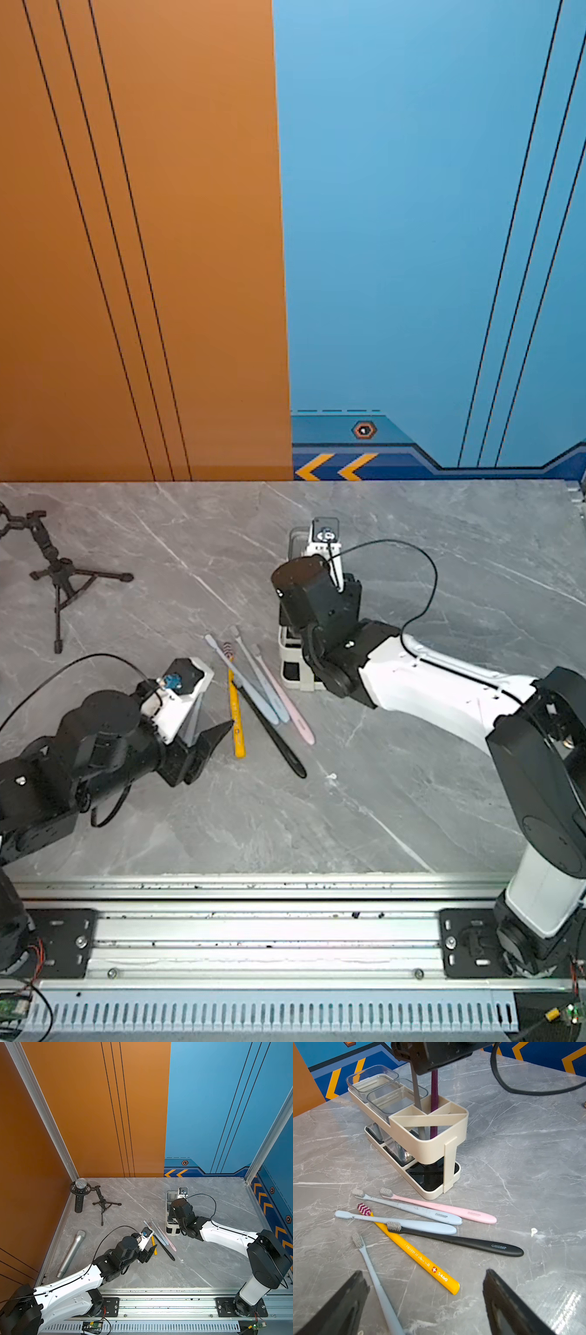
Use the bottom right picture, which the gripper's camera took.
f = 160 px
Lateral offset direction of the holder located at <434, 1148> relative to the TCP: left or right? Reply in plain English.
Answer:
With the gripper as reference, the holder located at <434, 1148> sits to the right.
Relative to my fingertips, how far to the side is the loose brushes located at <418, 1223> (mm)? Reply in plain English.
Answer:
The lateral move that lines the hand up with the loose brushes located at <418, 1223> is 10 mm left.
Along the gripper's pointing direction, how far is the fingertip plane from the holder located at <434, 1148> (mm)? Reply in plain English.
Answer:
Only counting the approach direction, the holder located at <434, 1148> is forward of the fingertip plane by 125 mm.
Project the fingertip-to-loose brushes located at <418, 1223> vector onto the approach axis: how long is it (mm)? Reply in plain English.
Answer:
The along-axis distance from the fingertips to the loose brushes located at <418, 1223> works out to 129 mm.
